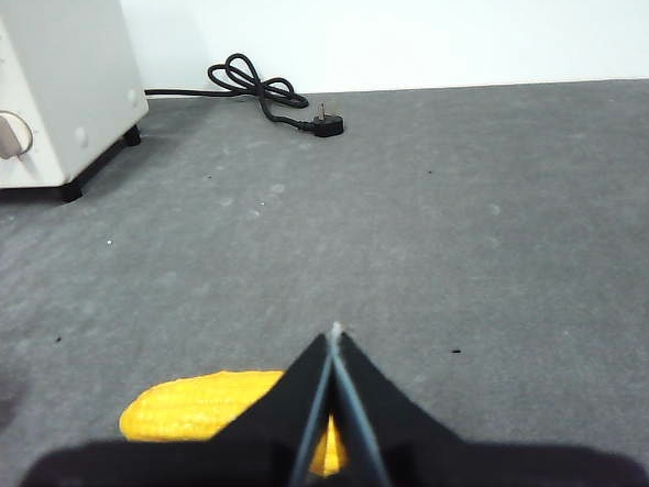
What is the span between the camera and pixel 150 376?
286 millimetres

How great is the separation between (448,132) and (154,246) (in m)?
0.349

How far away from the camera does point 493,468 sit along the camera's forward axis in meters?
0.054

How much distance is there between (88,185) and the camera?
51.3cm

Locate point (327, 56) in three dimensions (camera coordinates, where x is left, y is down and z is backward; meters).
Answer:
(-0.004, -0.266, -0.711)

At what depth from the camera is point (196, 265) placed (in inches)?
14.95

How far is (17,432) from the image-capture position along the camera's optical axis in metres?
0.260

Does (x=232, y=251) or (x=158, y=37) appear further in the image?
(x=158, y=37)

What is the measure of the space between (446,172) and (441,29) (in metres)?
0.293

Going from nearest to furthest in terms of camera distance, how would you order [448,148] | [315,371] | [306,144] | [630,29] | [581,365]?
[315,371]
[581,365]
[448,148]
[306,144]
[630,29]

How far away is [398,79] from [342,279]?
1.516ft

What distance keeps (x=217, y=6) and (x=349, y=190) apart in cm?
39.0

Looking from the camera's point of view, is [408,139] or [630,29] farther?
[630,29]

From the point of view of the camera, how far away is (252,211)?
44.6cm

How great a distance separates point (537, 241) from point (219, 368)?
249mm

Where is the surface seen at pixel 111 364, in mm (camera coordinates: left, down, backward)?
(126, 72, -297)

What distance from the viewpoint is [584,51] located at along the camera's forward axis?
0.669 meters

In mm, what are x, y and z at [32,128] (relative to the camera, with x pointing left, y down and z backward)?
(245, -97, -424)

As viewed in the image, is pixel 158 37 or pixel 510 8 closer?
pixel 510 8

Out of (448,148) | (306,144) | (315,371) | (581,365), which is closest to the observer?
(315,371)

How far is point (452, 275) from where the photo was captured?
0.345 metres

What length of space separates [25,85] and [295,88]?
0.400 m

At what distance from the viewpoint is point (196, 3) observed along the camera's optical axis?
68.7 cm
